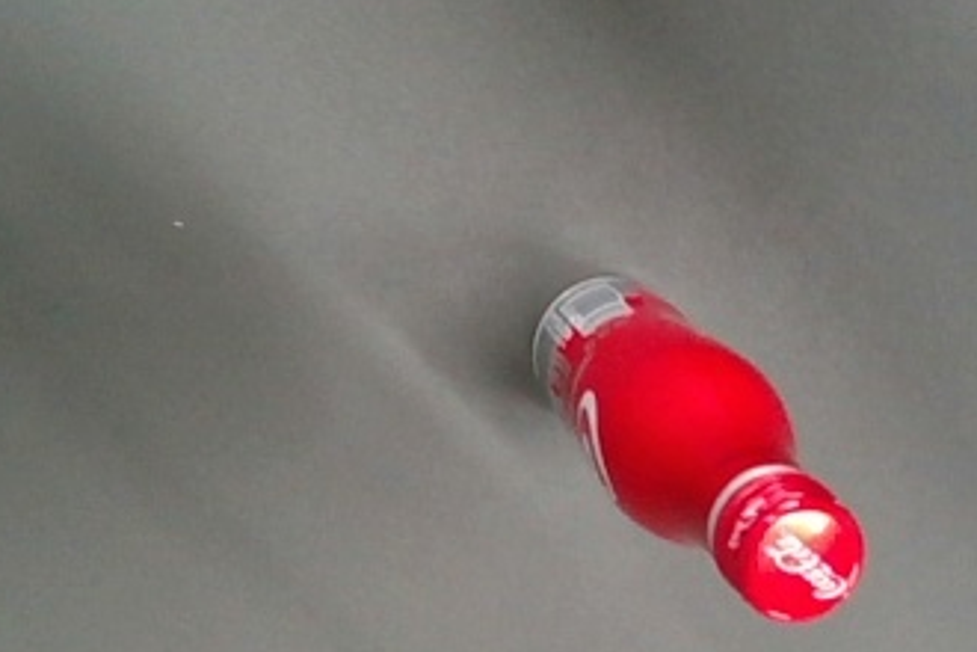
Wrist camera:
If the photo were rotated 90 degrees clockwise, which would be further right: the bottle at pixel (682, 425) or the red cap at pixel (783, 531)?
Answer: the bottle
Sliding the red cap at pixel (783, 531) straight sideways out of the frame, which way is the shorter trip, left or right?
Answer: right
To look directly at the red cap at pixel (783, 531), should a person sharing the camera's viewpoint turn right or left?
Answer: right
Sorting the bottle at pixel (682, 425) and the red cap at pixel (783, 531) by pixel row counted from the top, smallest first, which ends up first in the list: the bottle at pixel (682, 425) or the red cap at pixel (783, 531)?
Answer: the bottle
